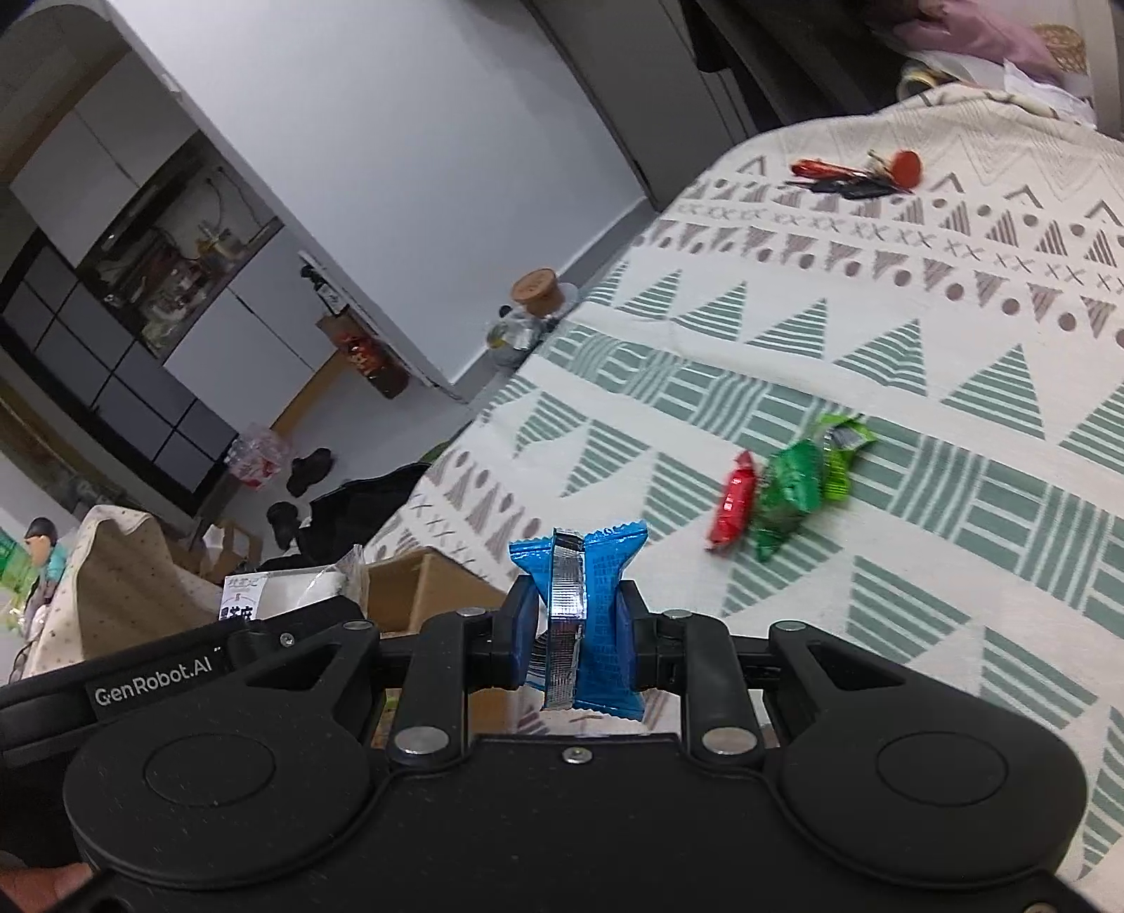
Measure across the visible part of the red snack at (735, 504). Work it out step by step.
Real size ≈ 6.0 cm
Endpoints: (721, 550), (752, 453)
Apparent size = √((752 - 721)² + (550 - 453)²) = 102 px
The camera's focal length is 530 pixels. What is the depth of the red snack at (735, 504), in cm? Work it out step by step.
Distance from the camera = focal length · real size / apparent size = 530 · 6.0 / 102 = 31.2 cm
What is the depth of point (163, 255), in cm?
191.8
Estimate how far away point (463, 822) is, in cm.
4.3
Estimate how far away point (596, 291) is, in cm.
54.3
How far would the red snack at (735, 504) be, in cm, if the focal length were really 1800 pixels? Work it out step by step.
Distance from the camera = focal length · real size / apparent size = 1800 · 6.0 / 102 = 105.9 cm
